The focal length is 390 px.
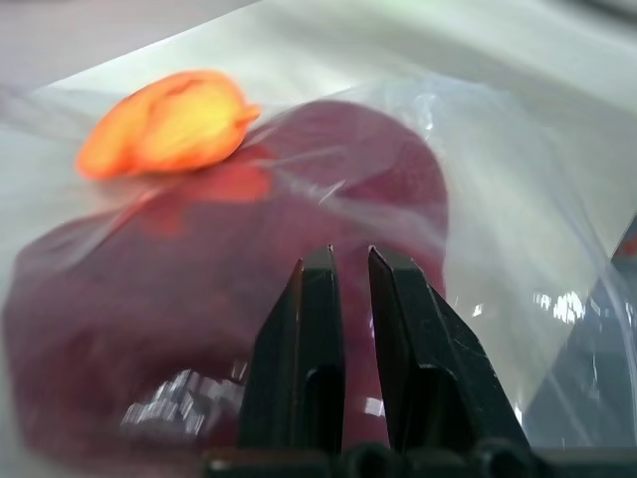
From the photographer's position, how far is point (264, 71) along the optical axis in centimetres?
32.6

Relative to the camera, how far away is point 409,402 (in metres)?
0.066

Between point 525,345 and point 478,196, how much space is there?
9.7cm

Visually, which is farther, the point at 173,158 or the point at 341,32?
the point at 341,32

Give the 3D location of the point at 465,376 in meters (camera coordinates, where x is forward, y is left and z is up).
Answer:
(0.061, -0.023, -0.021)

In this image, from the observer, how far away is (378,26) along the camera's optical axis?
0.388 m

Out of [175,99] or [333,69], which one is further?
[333,69]

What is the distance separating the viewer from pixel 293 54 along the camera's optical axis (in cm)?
34.7

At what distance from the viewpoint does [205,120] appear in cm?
20.6

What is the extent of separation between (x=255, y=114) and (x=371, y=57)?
0.594 ft

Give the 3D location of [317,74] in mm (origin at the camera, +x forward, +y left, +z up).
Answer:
(329, 0, 138)

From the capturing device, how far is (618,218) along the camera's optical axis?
0.259 meters

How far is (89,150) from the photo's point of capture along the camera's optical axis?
211 millimetres

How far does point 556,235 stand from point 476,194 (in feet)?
0.181

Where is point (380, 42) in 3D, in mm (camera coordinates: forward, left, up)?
(369, -60, 185)

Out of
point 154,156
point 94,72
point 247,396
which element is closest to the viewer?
point 247,396

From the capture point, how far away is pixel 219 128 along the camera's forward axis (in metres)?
0.209

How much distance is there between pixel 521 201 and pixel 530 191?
14 mm

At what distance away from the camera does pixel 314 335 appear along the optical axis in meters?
0.067

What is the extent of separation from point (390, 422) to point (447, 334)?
2.1cm

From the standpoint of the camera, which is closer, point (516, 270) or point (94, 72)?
point (516, 270)

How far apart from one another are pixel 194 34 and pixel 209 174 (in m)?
0.224

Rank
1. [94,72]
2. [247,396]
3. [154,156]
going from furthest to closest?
1. [94,72]
2. [154,156]
3. [247,396]
